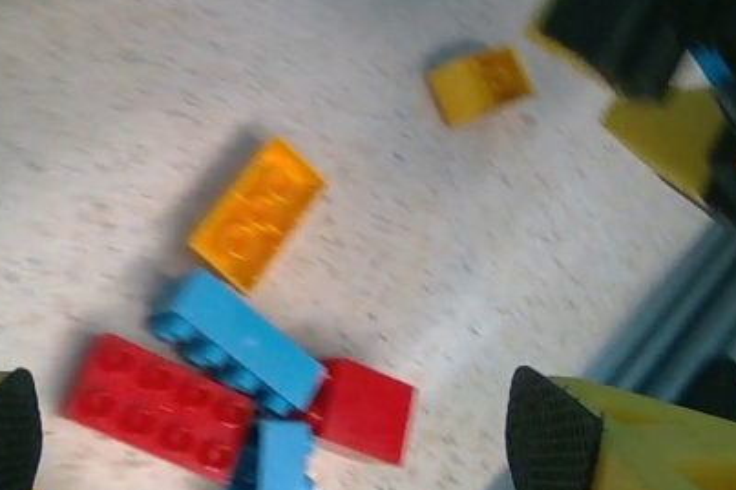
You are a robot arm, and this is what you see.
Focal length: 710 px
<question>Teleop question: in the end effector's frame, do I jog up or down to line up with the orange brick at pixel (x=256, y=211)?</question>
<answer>down</answer>
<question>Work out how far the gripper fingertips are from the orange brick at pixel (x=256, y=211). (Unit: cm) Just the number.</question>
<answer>20.1</answer>
